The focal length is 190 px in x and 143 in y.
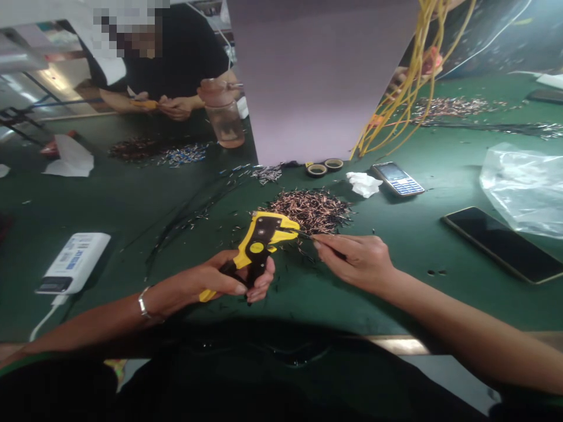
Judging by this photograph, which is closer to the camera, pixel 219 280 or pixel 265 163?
pixel 219 280

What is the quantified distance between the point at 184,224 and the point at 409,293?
404 millimetres

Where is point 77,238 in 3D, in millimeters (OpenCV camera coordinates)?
(-422, 76, 344)

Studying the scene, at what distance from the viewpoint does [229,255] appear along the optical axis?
0.249 meters

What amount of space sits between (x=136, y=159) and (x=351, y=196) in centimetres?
62.3

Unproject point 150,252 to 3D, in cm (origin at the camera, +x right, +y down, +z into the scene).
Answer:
(-27.2, 11.3, 35.7)

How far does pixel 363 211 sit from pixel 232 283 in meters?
0.318

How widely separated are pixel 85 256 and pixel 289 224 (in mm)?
411

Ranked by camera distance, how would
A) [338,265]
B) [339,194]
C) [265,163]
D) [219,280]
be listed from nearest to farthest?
[219,280], [338,265], [339,194], [265,163]

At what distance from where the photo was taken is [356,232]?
0.377m

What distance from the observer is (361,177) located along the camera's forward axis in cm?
43.0

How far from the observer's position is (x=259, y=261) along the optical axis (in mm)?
242

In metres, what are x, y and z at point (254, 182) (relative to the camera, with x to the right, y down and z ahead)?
(-0.067, -0.094, 0.456)

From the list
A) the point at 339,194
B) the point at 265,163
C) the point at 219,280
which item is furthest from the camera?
the point at 265,163

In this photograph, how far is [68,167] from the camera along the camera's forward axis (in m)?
0.485

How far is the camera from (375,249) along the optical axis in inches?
8.49

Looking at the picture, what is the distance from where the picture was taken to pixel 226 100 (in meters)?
0.422

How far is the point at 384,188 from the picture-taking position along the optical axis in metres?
0.427

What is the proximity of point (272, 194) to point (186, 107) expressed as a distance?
0.497 m

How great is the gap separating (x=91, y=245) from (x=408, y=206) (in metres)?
0.662

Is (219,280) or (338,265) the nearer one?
(219,280)

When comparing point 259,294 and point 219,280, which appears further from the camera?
point 259,294

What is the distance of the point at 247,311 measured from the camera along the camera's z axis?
0.946ft
